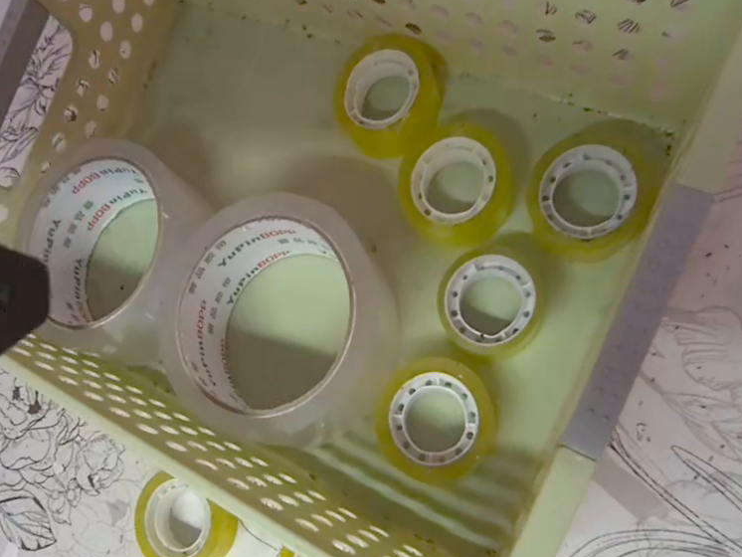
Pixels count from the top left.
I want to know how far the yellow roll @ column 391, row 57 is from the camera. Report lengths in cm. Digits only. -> 31.4
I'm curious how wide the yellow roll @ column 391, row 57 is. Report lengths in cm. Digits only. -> 4.9
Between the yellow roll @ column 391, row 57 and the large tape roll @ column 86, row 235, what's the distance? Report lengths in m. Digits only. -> 0.181
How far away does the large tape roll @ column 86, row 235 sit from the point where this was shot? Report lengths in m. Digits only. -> 0.367
